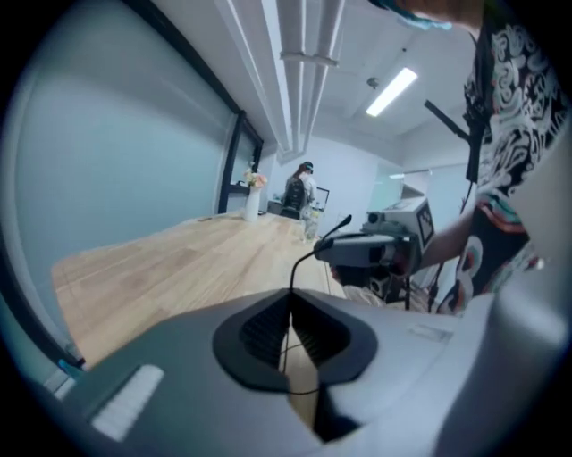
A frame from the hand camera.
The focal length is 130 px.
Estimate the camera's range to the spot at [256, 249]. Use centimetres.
53.0 centimetres

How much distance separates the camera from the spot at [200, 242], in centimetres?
45.9 centimetres

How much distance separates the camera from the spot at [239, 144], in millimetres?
1613 millimetres

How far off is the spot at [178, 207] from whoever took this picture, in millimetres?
901 millimetres

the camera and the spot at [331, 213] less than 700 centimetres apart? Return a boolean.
true

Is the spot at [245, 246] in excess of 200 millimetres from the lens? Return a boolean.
true

